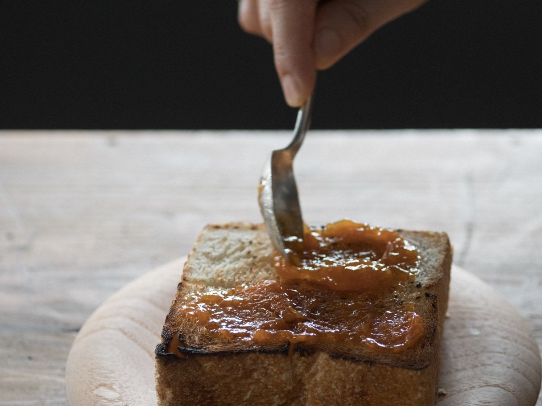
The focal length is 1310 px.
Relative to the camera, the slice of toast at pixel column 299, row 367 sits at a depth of 0.535 m.
